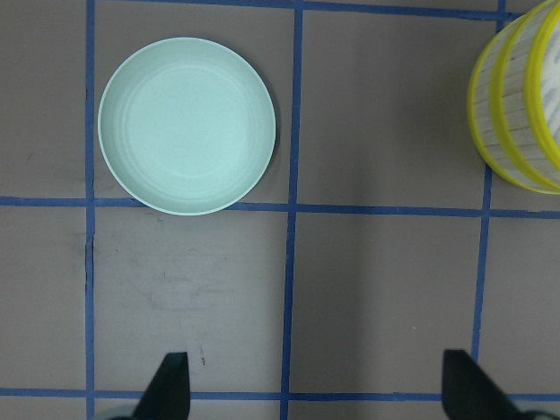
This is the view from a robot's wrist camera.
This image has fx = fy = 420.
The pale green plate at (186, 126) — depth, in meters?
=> 0.491 m.
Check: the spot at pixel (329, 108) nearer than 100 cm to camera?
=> Yes.
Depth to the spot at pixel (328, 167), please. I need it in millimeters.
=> 506 mm.
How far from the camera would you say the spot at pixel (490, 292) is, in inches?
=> 20.7 in.
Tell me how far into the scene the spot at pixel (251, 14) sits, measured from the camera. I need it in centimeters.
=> 48.9 cm.
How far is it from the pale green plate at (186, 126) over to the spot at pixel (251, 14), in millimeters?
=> 151 mm.
